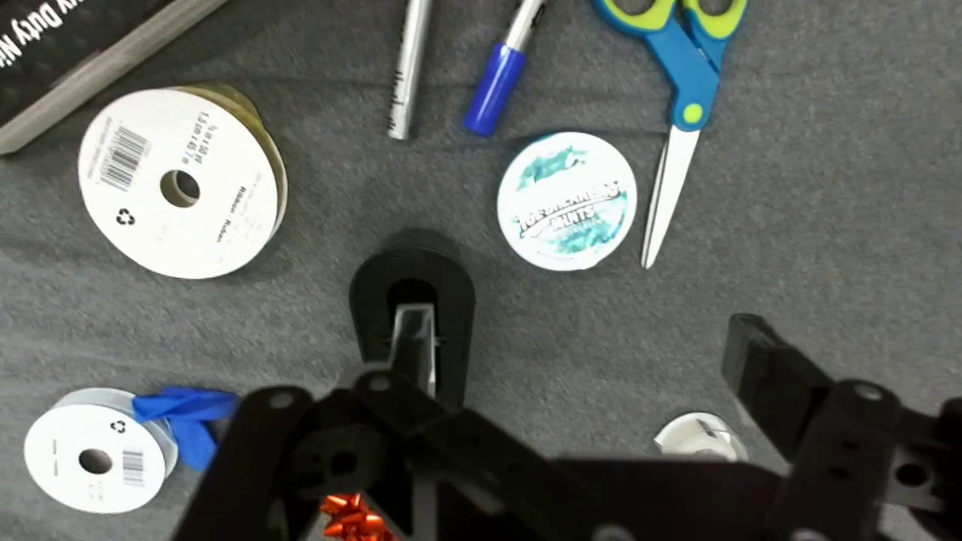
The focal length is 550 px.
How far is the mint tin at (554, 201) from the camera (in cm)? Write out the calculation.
Physical size: about 7.8 cm
Edges: (497, 201), (636, 201)
Size in pixels = 636 - 497 = 139 px
Distance from the camera = focal length * physical size / size in pixels = 550 * 7.8 / 139 = 30.9 cm
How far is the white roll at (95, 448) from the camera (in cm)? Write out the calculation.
Physical size: about 8.2 cm
Edges: (49, 410), (153, 496)
Size in pixels = sqrt((153 - 49)^2 + (496 - 410)^2) = 135 px
Distance from the camera = focal length * physical size / size in pixels = 550 * 8.2 / 135 = 33.4 cm
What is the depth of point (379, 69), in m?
0.295
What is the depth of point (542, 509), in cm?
7.3
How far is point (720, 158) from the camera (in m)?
0.322
